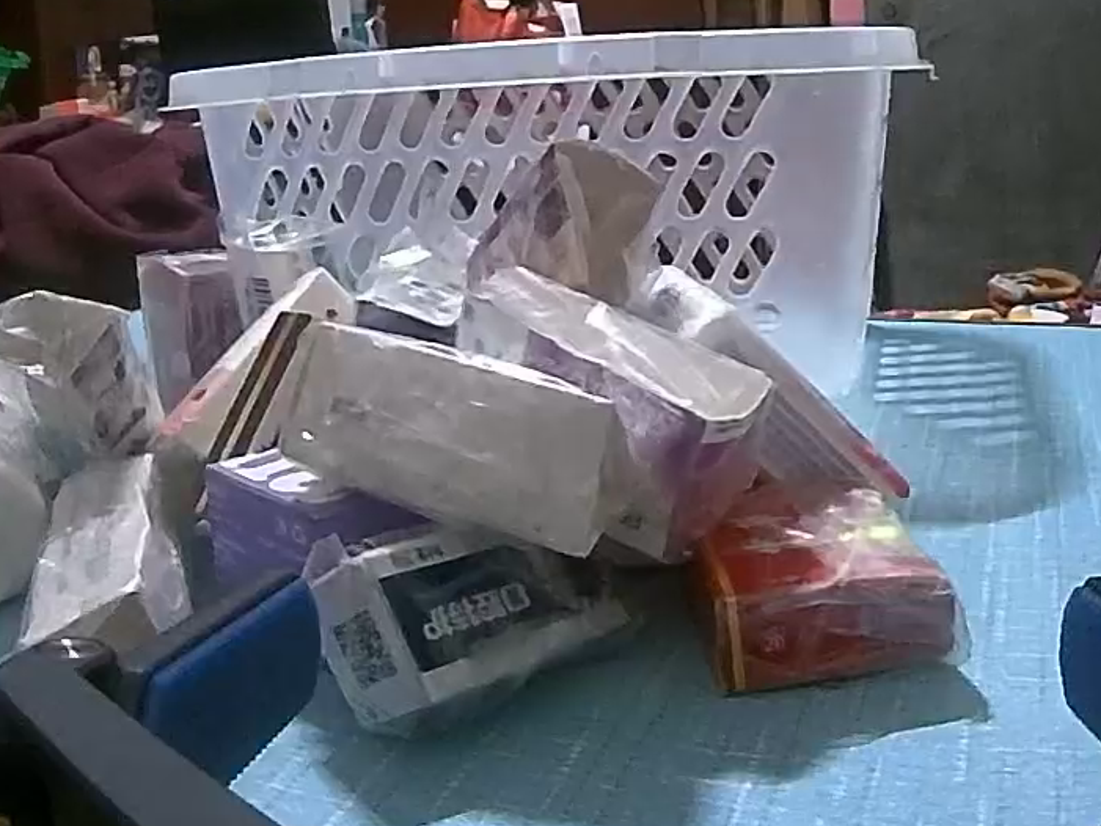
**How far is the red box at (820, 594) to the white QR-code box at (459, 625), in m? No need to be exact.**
0.07 meters

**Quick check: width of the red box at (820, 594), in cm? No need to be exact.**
5 centimeters

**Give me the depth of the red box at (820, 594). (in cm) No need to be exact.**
22 centimeters

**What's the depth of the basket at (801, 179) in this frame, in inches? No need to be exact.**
15 inches

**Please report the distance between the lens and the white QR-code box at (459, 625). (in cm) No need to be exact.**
21 centimeters

